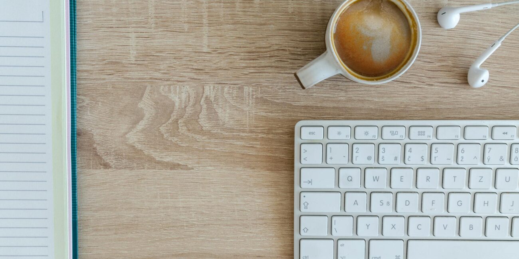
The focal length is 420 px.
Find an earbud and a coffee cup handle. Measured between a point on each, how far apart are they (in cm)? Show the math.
Earbud: at (454, 13), depth ≈ 29.6 cm
Coffee cup handle: at (317, 70), depth ≈ 28.0 cm
Gap in the image plane ≈ 10.8 cm
Depth gap = 29.6 - 28.0 = 1.6 cm
Straight-line distance = √(gap in the image plane² + depth gap²) = √(10.8² + 1.6²) = 10.9 cm
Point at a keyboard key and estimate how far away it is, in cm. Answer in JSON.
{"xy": [319, 202], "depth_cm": 30.6}
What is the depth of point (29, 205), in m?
0.313
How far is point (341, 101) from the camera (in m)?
0.312
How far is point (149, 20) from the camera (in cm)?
31.0
